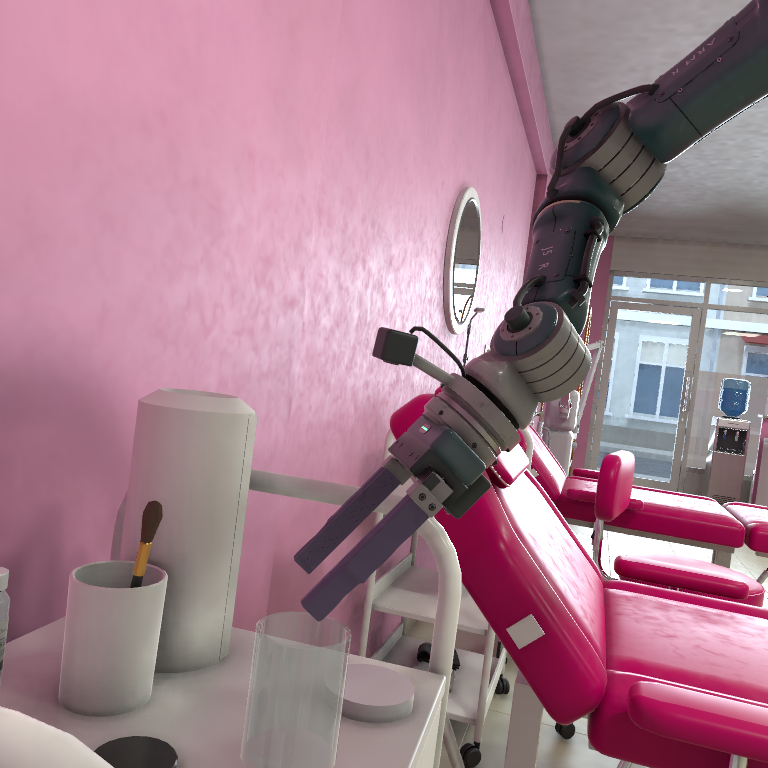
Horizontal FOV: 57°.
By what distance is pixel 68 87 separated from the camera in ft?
2.287

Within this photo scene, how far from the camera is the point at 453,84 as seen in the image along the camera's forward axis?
8.115 feet

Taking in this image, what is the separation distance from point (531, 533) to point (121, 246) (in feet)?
2.311

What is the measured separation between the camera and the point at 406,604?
6.753 feet

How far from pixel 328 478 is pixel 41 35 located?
4.141 feet

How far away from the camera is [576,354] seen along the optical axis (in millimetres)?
496

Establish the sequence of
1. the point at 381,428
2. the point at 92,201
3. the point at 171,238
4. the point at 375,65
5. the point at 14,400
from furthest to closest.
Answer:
the point at 381,428, the point at 375,65, the point at 171,238, the point at 92,201, the point at 14,400

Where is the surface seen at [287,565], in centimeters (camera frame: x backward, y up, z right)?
(-159.0, -41.0, -21.8)

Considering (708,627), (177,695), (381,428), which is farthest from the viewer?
(381,428)

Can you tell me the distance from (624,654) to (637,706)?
22.4cm

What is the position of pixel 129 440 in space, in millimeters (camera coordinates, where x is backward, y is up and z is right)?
(-860, -69, -311)

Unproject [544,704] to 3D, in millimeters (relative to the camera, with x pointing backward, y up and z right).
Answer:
(-913, -415, 208)

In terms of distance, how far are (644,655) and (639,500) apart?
1.468 m

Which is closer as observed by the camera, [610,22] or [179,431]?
[179,431]

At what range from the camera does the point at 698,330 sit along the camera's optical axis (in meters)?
7.606

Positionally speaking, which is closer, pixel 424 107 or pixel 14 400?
pixel 14 400

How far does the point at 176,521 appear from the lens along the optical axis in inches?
23.39

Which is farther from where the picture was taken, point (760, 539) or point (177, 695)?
point (760, 539)

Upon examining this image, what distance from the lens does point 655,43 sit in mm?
3534

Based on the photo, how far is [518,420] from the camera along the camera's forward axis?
0.498m

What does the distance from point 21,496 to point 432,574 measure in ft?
6.088

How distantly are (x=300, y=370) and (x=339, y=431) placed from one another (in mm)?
328

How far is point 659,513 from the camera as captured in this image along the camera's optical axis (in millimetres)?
2459
